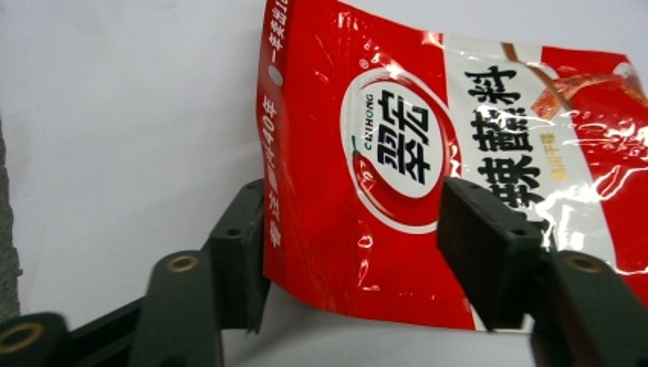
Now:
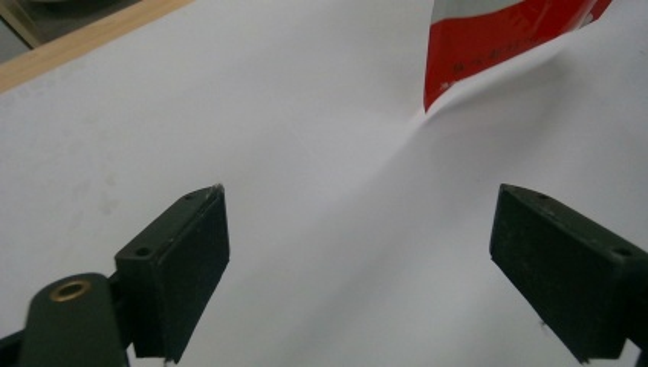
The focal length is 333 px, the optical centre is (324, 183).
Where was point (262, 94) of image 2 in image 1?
out of view
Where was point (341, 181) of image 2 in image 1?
[461, 16]
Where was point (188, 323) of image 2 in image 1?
on the gripper
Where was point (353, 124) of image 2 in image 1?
out of view
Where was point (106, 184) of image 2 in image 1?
out of view
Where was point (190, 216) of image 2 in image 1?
on the gripper
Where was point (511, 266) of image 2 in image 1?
on the gripper
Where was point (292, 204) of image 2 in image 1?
[412, 17]
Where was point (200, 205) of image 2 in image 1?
on the gripper
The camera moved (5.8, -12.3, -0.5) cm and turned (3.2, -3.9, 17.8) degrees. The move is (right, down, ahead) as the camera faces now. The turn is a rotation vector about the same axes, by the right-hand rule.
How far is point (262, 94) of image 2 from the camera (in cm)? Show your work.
Match in image 1: out of view, so can't triangulate
Depth by eye: about 27.4 cm
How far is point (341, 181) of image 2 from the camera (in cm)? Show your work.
Match in image 1: (461, 16)
Lens distortion: small
Corrected for the turn = (461, 16) rotated by (-3.2, 3.9, -17.8) degrees = (428, -2)
Shift in y = -2 - 181 = -183 px
Pixels from centre = -2 - 183 = -185 px
Depth = (focal length * move down - pixels from centre * move ahead) / shift = (333 * (-12.3) - (-185) * (-0.5)) / (-183) = (-4095.9 - 92.5) / (-183) = -4188.4 / (-183) = 22.9 cm
